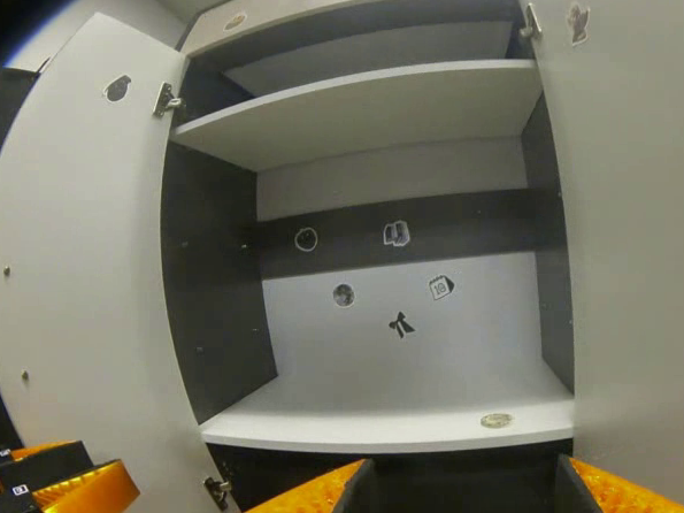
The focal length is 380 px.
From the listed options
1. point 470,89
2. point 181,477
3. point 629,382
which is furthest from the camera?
point 470,89

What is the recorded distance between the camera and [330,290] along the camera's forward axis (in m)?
0.67

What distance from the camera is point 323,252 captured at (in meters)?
0.67

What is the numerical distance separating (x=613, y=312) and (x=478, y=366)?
40.7cm

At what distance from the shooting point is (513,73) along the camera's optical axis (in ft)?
1.17

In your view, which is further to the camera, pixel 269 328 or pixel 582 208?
pixel 269 328

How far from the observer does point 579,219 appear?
0.818ft

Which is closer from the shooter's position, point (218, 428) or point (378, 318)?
point (218, 428)

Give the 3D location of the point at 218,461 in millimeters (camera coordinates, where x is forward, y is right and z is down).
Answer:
(410, -194, 293)

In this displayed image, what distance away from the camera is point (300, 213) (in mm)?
691

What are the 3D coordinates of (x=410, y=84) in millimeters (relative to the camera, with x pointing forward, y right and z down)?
(405, 65, -243)

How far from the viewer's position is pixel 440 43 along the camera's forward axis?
1.671 ft

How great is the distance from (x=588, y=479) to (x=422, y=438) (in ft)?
0.89

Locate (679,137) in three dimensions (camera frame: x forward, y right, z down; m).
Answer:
(0.104, 0.140, -0.071)

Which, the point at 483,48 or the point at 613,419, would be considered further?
the point at 483,48

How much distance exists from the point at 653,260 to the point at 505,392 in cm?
34.6

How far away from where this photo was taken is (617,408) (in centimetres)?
17.7

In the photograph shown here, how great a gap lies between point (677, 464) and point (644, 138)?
0.20 metres

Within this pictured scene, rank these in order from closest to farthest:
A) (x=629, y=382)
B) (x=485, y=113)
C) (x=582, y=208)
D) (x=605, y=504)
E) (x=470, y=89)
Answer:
(x=605, y=504), (x=629, y=382), (x=582, y=208), (x=470, y=89), (x=485, y=113)

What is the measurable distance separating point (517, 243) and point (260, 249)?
0.48 m

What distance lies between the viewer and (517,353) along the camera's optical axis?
0.56 metres

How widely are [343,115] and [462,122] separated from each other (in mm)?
189

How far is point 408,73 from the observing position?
0.38 meters
